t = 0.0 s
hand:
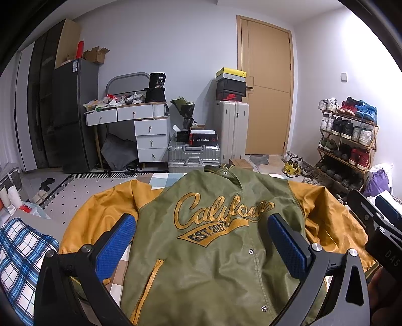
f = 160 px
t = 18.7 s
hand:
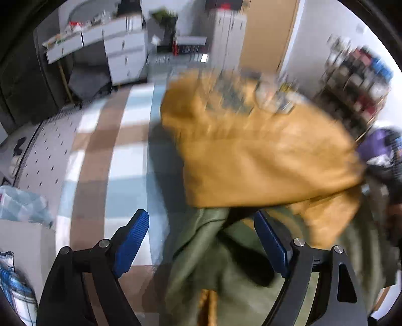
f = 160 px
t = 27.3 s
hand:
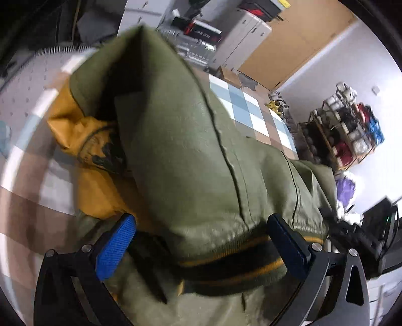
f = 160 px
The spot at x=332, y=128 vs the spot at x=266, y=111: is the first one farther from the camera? Yes
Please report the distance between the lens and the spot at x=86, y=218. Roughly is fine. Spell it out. Ten centimetres
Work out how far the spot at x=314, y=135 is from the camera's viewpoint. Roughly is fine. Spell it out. One hundred thirteen centimetres
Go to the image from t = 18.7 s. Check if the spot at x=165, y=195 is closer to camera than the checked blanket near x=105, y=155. Yes
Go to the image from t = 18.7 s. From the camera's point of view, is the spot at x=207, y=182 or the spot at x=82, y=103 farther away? The spot at x=82, y=103
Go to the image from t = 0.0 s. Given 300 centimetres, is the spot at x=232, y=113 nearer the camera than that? Yes
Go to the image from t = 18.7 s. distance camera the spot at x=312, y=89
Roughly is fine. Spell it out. One hundred eighteen centimetres
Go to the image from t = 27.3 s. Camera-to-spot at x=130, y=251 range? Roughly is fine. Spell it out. Eleven centimetres
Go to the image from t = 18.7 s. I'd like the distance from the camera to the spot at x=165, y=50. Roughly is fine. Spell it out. Eighty-two centimetres
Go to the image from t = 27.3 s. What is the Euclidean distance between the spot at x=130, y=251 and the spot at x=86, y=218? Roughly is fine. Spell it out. Five centimetres
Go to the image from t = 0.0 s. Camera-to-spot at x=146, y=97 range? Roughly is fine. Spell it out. One hundred thirty centimetres
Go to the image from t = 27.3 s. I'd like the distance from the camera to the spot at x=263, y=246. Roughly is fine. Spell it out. Nine centimetres
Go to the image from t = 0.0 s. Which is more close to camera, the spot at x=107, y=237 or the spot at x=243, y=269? The spot at x=107, y=237
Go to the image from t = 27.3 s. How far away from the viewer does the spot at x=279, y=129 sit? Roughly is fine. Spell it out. Forty-four centimetres
